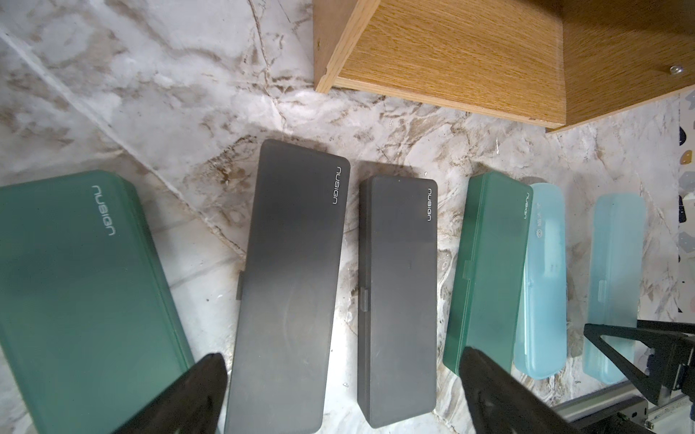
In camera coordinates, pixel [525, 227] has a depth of 26.5 centimetres.
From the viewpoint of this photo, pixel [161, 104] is 17.0 centimetres away.
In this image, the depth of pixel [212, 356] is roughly 9.0 centimetres.
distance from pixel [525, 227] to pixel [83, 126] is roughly 38.4 centimetres
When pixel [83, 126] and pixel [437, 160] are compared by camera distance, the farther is pixel [437, 160].
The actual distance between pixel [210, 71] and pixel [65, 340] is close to 18.0 centimetres.
